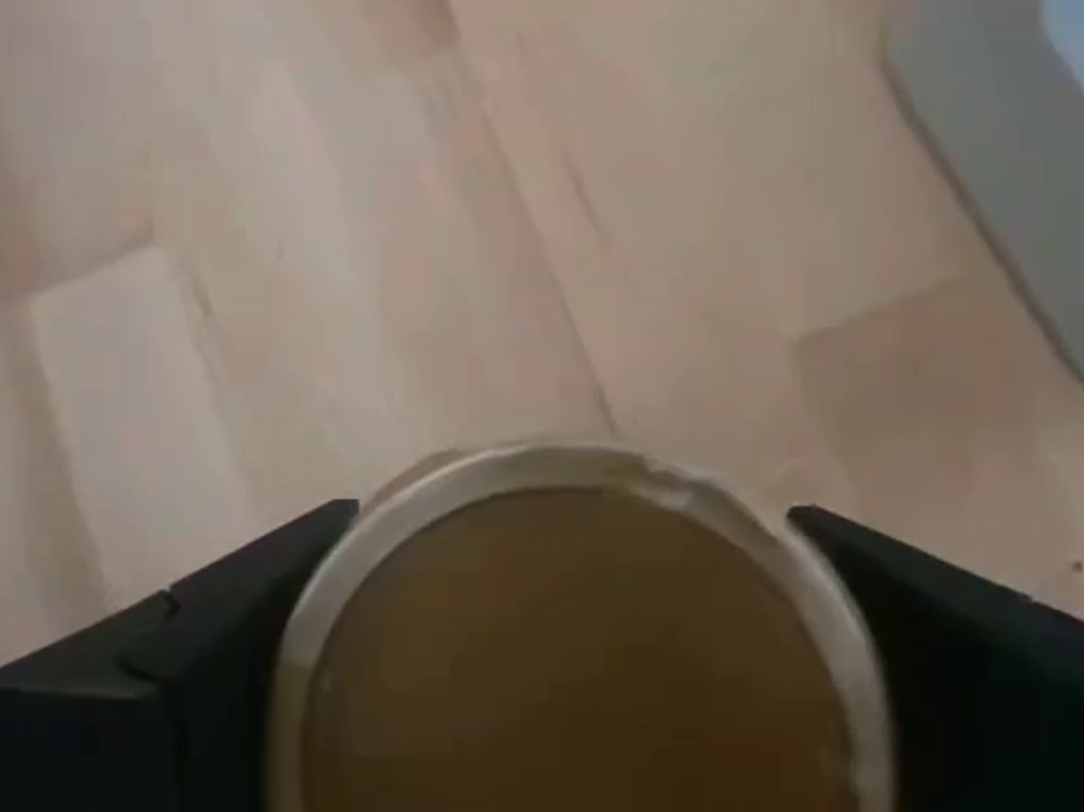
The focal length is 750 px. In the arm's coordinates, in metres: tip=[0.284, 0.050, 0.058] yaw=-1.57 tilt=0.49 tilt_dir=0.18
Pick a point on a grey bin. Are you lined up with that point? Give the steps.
Grey bin: pixel (1078, 86)
Going straight down, the gripper lands at: (589, 516)
Error right in the image ≈ 0.121 m
Error up in the image ≈ 0.106 m
Image right, in the arm's axes = (cos(yaw), sin(yaw)) = (cos(-1.57), sin(-1.57)) = (0.001, -1.000)
Image up, in the arm's axes = (-sin(yaw), cos(yaw)) = (1.000, 0.001)
Move = error right · image right + error up · image up = 0.121 · (0.001, -1.000) + 0.106 · (1.000, 0.001) = (0.106, -0.121) m
Target = tip + move = (0.284, 0.050) + (0.106, -0.121) = (0.390, -0.071) m
Length of the move = √(0.106² + (-0.121)²) = 0.161 m
Lined up (within 0.02 m)? 0.161 ≥ 0.02, so no
